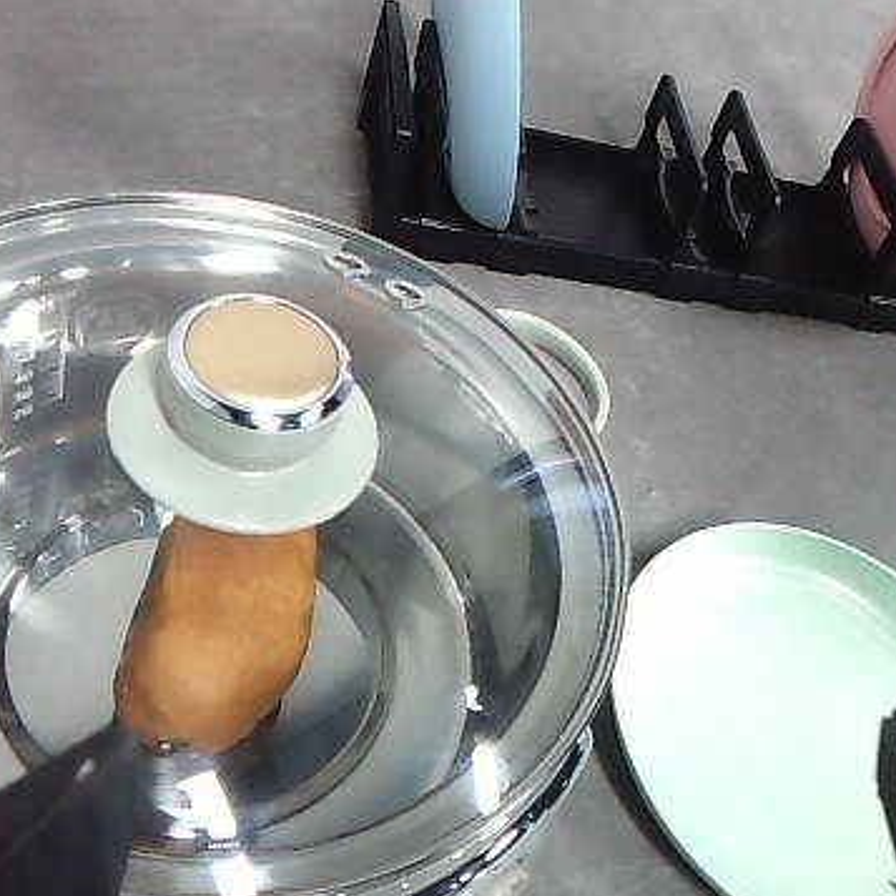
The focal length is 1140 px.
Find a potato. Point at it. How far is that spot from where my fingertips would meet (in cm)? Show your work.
Where the fingertips would meet: at (522, 749), depth ~ 12.3 cm
Potato: at (222, 638), depth ~ 34.1 cm
Ahead = object depth - fingertip depth = 34.1 - 12.3 = 21.8 cm
Right of the fingertips ~ -8.8 cm
Down from the fingertips ~ 1.9 cm
Straight-line distance = sqrt(ahead**2 + right**2 + down**2) = sqrt(21.8**2 + (-8.8)**2 + 1.9**2) = 23.6 cm
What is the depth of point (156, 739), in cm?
35.3
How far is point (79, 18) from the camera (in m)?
0.68
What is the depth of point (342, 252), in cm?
40.3
